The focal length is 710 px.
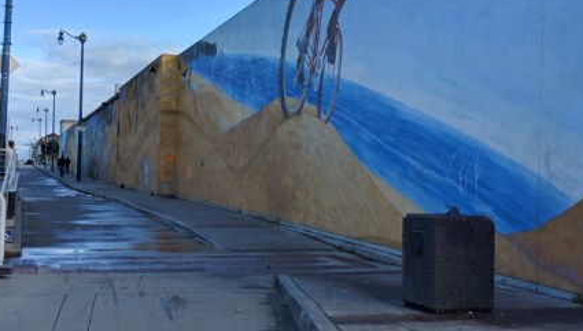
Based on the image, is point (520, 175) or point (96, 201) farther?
point (96, 201)

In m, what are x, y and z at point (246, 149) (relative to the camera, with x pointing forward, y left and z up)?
(19.66, 1.25, 0.45)

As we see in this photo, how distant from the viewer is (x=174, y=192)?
28438mm

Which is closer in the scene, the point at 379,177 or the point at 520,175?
the point at 520,175

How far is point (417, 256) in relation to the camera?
23.8ft

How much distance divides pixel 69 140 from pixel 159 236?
68478mm

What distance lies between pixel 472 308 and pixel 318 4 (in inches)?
370

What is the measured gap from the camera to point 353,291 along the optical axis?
8413mm

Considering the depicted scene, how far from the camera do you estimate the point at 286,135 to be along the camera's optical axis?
1682cm

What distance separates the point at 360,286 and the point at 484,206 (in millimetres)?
2054

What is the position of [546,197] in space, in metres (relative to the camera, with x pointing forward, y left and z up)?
(8.36, -2.99, -0.37)

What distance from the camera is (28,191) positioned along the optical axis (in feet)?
106

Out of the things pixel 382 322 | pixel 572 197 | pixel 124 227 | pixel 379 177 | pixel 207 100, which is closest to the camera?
pixel 382 322

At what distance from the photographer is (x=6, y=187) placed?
1329 centimetres

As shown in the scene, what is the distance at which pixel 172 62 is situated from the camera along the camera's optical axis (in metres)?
29.7

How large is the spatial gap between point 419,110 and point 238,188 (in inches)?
393

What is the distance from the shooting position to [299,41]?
16.2 metres

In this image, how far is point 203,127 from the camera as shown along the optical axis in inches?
975

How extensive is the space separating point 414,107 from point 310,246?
3635mm

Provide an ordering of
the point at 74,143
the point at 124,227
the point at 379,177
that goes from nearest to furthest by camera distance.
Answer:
1. the point at 379,177
2. the point at 124,227
3. the point at 74,143

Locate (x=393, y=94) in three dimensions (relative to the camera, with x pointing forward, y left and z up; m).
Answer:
(11.94, -1.70, 1.20)

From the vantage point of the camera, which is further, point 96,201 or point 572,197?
point 96,201

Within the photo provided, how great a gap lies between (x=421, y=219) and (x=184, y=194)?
66.8 ft
